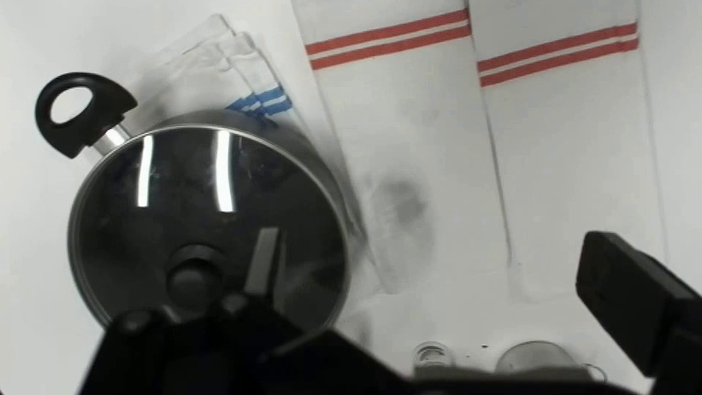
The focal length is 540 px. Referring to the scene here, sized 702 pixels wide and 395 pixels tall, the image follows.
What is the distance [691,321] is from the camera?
116mm

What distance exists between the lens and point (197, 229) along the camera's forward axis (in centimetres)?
44.5

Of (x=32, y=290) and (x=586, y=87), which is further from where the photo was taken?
(x=32, y=290)

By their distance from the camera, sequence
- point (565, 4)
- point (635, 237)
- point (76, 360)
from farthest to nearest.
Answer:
1. point (76, 360)
2. point (635, 237)
3. point (565, 4)

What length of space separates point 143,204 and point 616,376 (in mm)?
536

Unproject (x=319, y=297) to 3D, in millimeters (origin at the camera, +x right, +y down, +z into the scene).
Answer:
(-28, 88, 473)

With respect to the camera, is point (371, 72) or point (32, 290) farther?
point (32, 290)

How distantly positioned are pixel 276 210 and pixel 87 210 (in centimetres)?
16.3

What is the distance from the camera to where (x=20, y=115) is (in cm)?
53.5

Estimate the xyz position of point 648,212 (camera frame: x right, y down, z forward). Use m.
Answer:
(0.300, 0.015, 0.558)

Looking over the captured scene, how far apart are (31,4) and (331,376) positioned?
0.553m

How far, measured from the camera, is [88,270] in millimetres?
469

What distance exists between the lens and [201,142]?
1.412 feet

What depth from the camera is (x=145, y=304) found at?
0.467 meters

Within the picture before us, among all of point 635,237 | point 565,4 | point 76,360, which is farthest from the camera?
point 76,360

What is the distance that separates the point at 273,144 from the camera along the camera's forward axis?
0.435m

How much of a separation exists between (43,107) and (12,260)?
25.9cm

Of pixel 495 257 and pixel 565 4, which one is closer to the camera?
pixel 565 4

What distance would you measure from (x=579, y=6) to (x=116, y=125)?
0.419 m

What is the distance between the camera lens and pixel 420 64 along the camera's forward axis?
1.678 ft

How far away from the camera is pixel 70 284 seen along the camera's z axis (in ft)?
1.967

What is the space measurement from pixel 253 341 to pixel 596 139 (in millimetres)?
508

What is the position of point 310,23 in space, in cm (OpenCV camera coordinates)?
(-3.8, -16.2, 50.0)
